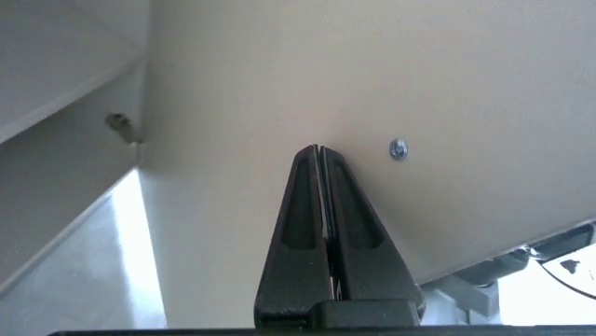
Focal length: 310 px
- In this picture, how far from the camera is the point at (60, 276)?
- Roughly 58.3 cm.
